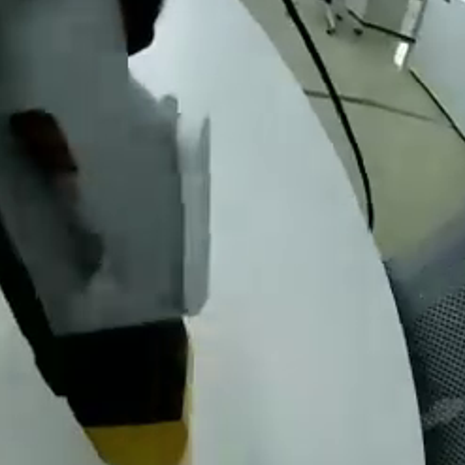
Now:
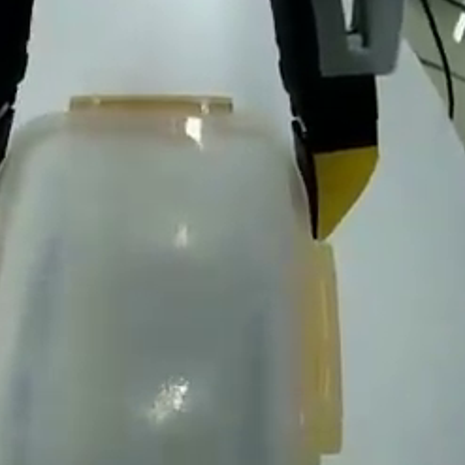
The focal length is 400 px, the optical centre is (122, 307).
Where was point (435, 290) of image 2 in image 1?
[322, 463]
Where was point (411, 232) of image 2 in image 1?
[298, 402]
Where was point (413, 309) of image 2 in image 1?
out of view
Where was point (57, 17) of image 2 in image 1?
out of view
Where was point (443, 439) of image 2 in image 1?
out of view
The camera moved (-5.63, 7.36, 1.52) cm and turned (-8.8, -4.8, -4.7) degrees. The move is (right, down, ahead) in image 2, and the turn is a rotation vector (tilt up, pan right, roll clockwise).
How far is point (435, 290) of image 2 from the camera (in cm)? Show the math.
Same point in image 1: (322, 463)
Lens distortion: too large to triangulate
Depth ≈ 17.1 cm
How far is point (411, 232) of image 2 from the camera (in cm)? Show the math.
Same point in image 1: (298, 402)
Lens distortion: too large to triangulate
Depth ≈ 18.4 cm
